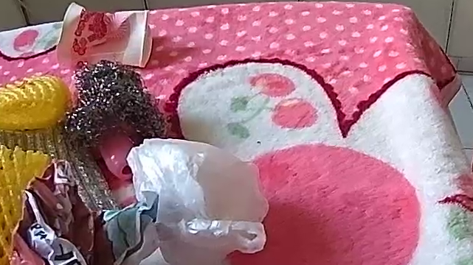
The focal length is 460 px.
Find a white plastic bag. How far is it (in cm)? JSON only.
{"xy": [211, 210], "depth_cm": 19.1}
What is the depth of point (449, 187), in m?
0.22
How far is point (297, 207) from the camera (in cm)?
24.2
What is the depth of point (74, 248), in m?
0.16
